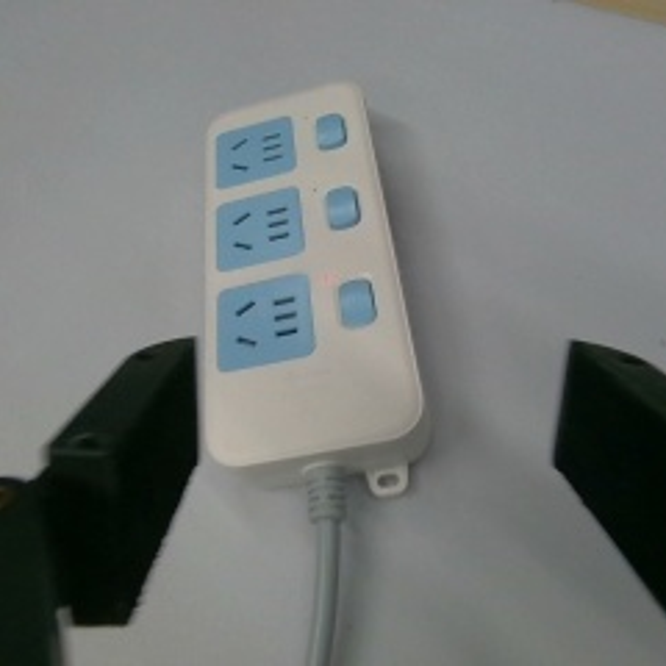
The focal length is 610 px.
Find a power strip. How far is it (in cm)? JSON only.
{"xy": [312, 400], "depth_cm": 19.0}
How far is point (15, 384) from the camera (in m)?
0.26
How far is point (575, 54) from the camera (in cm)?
27.1
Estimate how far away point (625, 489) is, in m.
0.08
